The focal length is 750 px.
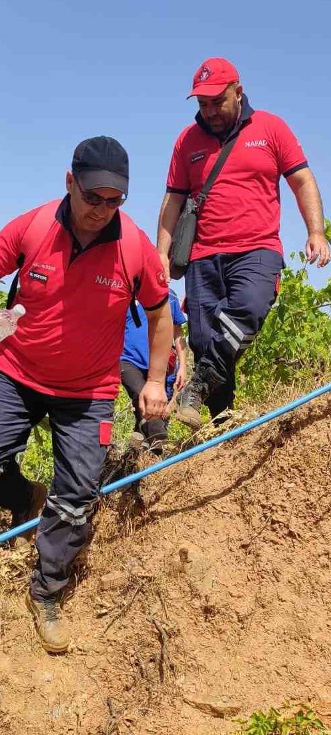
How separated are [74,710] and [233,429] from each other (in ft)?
5.16

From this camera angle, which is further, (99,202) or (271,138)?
(271,138)

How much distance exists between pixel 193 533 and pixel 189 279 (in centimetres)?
154

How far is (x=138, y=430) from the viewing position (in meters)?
4.51

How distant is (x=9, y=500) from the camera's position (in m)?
3.76

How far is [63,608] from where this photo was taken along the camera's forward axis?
357 cm

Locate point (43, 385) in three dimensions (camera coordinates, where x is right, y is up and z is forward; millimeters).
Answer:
(-562, -84, 3436)

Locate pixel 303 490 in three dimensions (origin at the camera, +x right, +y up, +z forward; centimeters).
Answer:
(65, -58, 347)

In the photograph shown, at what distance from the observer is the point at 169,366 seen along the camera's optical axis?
16.0 ft

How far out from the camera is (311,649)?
315cm

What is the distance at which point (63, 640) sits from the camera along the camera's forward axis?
11.0 ft

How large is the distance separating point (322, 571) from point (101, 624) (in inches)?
42.4

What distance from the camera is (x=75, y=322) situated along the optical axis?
131 inches

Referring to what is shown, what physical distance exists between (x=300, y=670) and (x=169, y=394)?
229cm

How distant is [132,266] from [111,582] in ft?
4.97

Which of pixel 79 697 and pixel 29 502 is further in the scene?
pixel 29 502

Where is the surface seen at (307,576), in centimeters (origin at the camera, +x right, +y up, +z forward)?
(64, -94, 331)

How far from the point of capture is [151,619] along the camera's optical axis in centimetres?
338

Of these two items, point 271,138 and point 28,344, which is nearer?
point 28,344

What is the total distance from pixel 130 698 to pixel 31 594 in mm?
666

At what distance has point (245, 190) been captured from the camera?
4.24 metres
